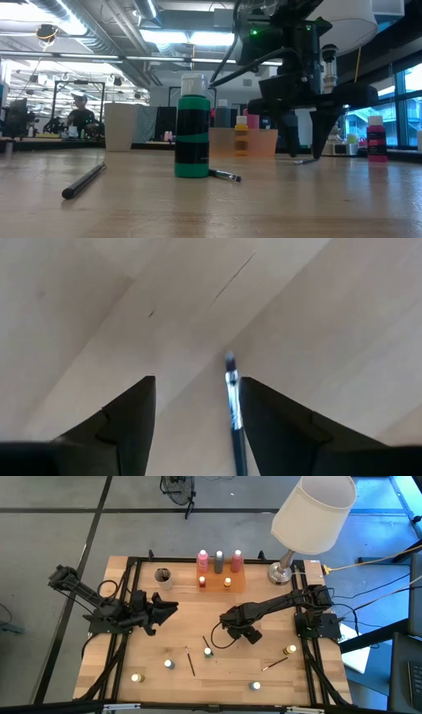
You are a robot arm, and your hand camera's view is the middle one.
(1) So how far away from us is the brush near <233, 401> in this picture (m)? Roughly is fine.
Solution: roughly 0.13 m
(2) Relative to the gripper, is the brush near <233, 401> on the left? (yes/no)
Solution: no
